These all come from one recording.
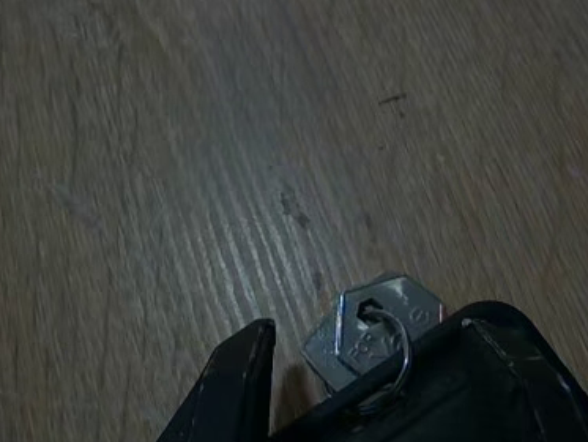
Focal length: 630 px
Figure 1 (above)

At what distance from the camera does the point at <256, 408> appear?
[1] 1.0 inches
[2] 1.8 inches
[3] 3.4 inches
3
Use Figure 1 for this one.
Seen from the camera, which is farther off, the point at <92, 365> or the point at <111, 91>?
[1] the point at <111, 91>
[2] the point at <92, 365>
1
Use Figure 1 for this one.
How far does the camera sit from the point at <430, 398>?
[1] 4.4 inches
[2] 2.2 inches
1
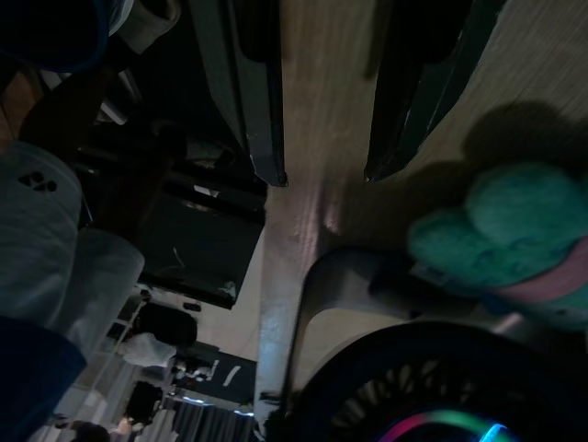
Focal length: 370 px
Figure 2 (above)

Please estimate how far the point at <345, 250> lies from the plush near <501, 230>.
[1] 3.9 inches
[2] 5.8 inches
1
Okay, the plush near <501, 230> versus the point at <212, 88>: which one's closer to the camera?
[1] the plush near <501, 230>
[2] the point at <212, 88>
2
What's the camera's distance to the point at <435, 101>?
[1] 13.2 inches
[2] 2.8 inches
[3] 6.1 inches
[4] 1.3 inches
2
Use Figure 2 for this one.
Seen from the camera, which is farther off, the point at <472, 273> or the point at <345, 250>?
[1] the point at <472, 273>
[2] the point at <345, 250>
2
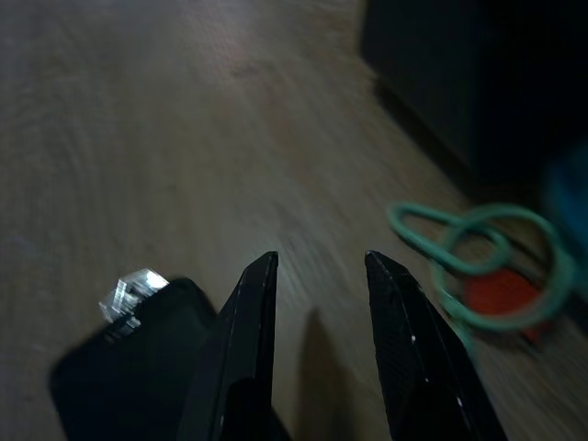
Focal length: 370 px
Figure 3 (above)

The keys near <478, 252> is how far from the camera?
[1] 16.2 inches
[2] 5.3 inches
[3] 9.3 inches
2
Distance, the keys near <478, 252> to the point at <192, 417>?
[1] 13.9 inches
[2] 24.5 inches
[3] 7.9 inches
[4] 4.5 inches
4
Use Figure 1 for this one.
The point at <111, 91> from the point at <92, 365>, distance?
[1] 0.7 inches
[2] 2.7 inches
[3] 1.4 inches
2
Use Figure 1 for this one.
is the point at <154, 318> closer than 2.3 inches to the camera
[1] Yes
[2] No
2
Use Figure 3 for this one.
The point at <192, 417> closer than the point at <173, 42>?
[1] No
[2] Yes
2
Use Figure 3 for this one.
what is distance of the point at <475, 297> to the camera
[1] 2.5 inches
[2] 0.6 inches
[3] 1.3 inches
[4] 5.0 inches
4
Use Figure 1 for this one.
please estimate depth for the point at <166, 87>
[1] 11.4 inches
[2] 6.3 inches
2
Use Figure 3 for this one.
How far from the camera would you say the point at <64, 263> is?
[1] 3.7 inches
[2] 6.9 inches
2
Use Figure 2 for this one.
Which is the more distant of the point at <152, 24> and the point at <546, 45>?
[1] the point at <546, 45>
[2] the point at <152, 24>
2
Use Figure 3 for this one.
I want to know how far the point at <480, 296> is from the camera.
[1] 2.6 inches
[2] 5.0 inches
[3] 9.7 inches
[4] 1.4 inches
2
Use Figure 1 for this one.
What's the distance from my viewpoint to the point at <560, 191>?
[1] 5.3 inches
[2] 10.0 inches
1
